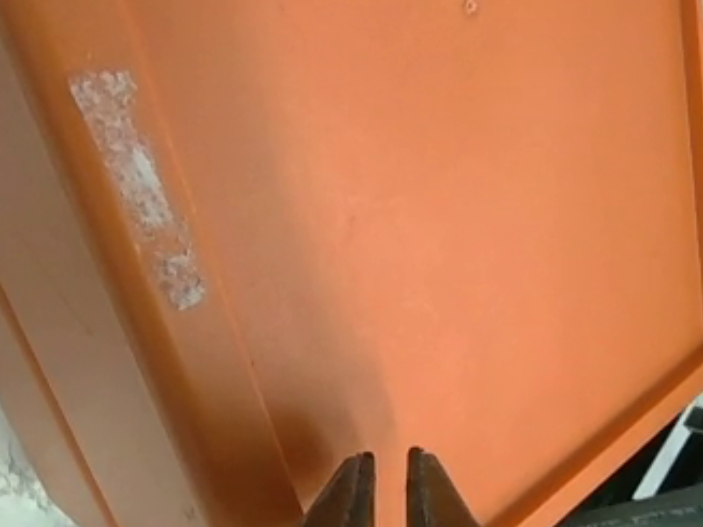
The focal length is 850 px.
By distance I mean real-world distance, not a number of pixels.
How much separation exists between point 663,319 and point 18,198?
0.500 feet

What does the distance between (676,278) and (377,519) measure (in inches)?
4.14

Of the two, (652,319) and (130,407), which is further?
(652,319)

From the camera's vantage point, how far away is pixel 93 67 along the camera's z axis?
0.368ft

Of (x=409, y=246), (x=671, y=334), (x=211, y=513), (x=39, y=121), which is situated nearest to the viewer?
(x=39, y=121)

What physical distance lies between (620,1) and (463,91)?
0.050 m

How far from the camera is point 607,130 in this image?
0.611ft

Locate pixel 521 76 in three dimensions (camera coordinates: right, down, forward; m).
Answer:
(0.033, -0.036, 0.167)

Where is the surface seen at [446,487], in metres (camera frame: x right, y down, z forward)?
(0.014, 0.032, 0.119)

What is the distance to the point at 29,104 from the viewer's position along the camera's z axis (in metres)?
0.111

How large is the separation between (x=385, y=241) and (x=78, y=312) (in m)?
0.053

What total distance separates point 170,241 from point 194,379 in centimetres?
2.1

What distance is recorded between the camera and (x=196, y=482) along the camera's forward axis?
0.132 metres

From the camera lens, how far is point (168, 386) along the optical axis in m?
0.126

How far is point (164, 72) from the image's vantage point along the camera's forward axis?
122 mm

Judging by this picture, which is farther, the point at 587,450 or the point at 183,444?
the point at 587,450

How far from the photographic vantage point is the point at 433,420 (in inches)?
6.43

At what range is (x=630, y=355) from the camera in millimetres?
203

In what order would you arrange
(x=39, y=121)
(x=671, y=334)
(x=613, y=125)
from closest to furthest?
(x=39, y=121)
(x=613, y=125)
(x=671, y=334)

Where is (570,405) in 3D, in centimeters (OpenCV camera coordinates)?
(5.1, 3.3, 19.1)

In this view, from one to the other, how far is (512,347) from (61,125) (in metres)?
0.101

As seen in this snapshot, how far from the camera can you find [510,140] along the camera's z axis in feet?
0.550

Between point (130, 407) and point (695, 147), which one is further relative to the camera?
point (695, 147)
